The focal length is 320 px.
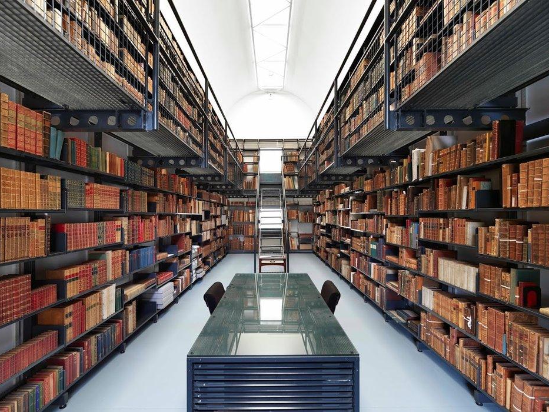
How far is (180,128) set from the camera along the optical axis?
3.93 meters

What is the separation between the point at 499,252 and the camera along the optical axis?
2.16 metres

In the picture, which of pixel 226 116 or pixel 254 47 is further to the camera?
pixel 226 116

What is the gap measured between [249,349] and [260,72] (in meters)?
11.1

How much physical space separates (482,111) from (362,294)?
4.02m

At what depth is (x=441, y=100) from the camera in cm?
239

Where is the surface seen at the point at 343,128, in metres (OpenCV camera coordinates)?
(1.01, -1.14, 4.68)

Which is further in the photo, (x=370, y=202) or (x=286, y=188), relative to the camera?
(x=286, y=188)

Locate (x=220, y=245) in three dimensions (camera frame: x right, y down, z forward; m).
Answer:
(-1.71, 1.26, 10.05)

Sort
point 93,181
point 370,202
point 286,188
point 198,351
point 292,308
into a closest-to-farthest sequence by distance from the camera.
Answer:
point 198,351
point 292,308
point 93,181
point 370,202
point 286,188

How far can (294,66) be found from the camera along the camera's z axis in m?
10.5

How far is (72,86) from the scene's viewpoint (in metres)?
2.09

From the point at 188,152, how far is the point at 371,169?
3.27m

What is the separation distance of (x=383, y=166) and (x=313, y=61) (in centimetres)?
570

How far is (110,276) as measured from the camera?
10.5ft

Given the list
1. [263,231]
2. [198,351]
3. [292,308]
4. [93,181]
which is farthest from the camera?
[263,231]

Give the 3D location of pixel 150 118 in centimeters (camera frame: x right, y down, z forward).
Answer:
(-99, -71, 256)

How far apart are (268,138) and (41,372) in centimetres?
1110

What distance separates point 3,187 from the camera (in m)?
1.83

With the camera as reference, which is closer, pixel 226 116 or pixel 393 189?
pixel 393 189

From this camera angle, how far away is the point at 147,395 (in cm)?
258

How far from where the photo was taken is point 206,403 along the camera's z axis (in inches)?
62.5

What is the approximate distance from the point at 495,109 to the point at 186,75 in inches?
143
